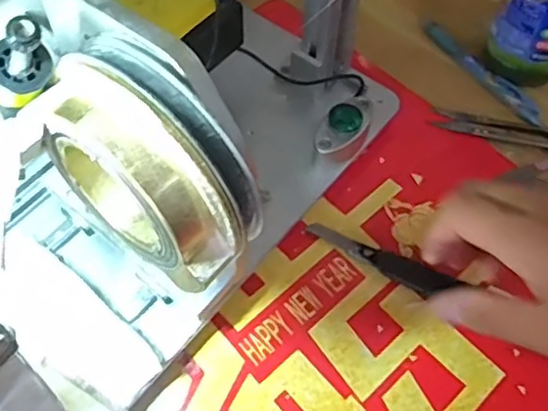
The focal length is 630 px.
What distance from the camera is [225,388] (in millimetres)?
394

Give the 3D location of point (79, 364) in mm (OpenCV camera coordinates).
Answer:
(-114, 90, 372)

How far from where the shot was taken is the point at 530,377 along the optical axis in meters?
0.406

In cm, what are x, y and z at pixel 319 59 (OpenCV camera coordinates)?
(3.1, -10.7, 44.6)

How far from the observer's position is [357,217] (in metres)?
0.457

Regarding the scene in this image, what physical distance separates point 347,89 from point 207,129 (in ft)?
0.855

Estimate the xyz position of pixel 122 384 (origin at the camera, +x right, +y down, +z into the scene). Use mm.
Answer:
(-88, 100, 370)

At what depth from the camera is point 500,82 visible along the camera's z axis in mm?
515

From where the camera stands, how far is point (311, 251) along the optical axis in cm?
44.2

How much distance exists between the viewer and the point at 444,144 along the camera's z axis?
485mm

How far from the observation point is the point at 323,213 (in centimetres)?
45.6

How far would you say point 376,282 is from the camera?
0.433m

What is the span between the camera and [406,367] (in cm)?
40.9
